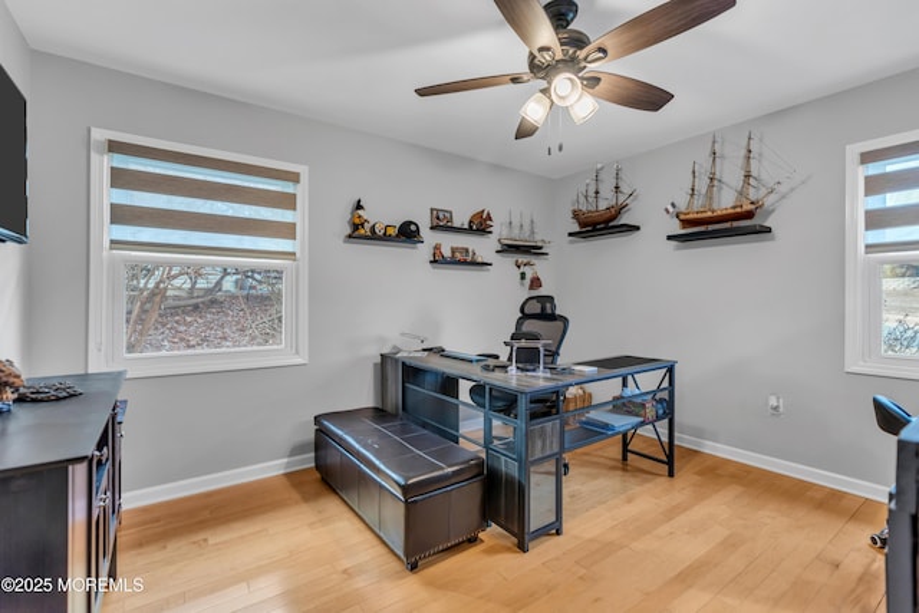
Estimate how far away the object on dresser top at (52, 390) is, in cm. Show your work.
Opposite edges: (15, 397), (81, 391)
Real span ≈ 24.8 cm
Span in the image = √((81 - 15)² + (397 - 391)²) = 66 px
Focal length ≈ 410 px
Depth = focal length × real span / span in the image = 410 × 24.8 / 66 = 154.1 cm
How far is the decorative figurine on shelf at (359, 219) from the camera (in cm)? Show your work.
Opposite edges: (360, 198), (360, 236)
Real span ≈ 29.9 cm
Span in the image = 236 - 198 = 38 px
Depth = focal length × real span / span in the image = 410 × 29.9 / 38 = 322.6 cm
